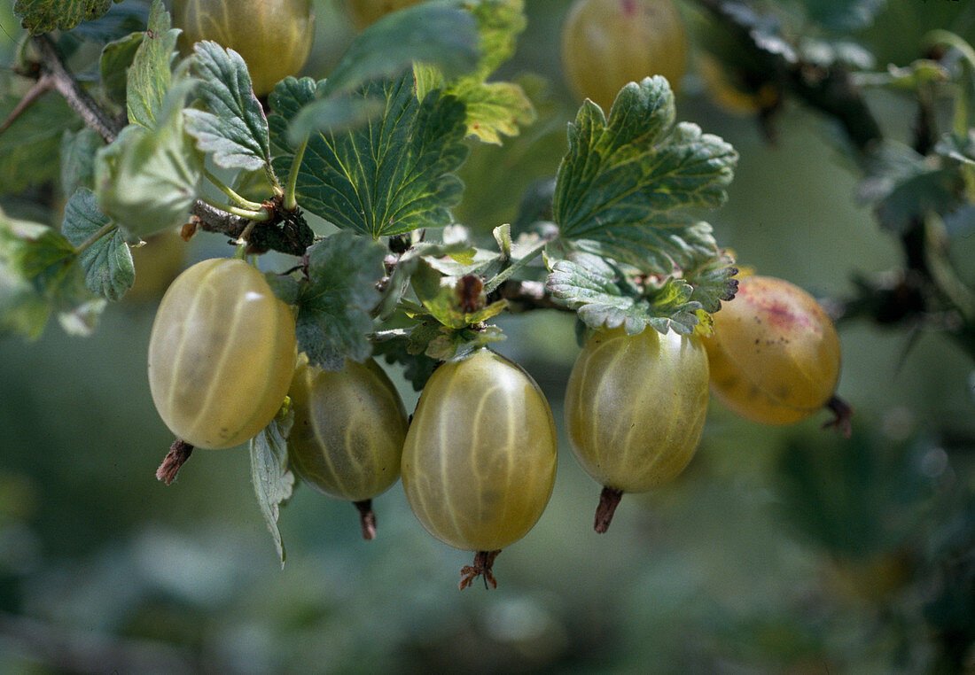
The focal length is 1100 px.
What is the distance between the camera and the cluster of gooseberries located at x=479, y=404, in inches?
4.7
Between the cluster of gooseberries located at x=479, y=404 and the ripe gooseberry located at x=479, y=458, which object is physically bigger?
cluster of gooseberries
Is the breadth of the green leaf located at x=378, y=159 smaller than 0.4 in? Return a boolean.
false
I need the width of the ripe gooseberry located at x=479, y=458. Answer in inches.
0.7
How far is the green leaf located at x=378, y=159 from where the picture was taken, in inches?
5.1
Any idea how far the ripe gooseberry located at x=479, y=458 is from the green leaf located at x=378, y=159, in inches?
1.5
